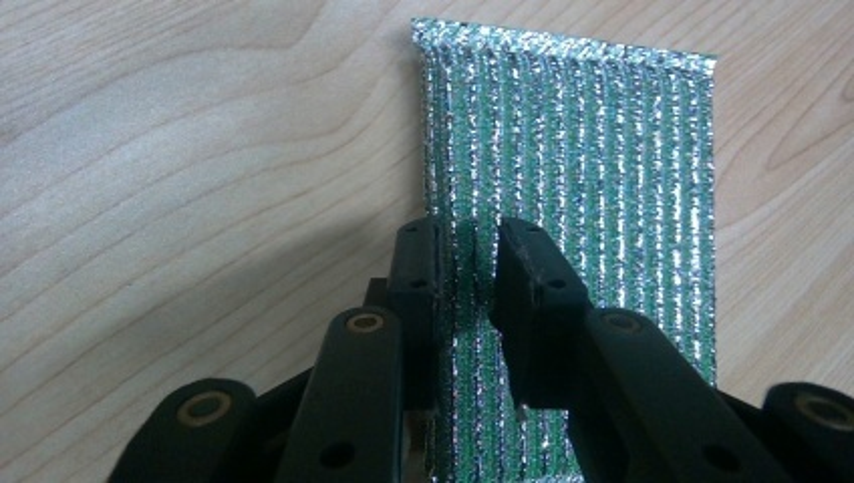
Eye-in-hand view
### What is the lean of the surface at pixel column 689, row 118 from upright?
87°

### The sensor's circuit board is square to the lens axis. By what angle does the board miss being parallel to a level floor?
15°

